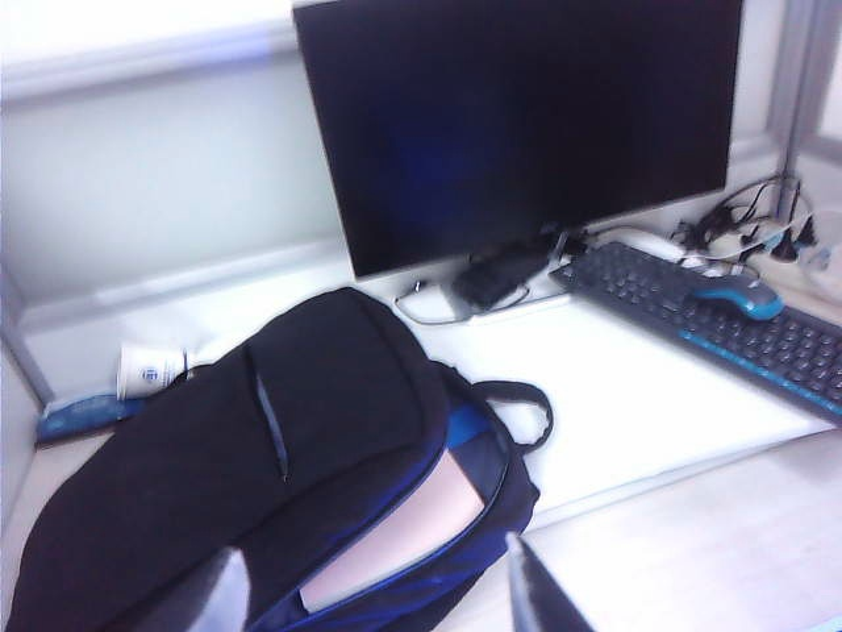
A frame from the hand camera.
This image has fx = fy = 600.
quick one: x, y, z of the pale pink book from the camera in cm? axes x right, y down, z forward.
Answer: (1.1, 15.9, 50.9)
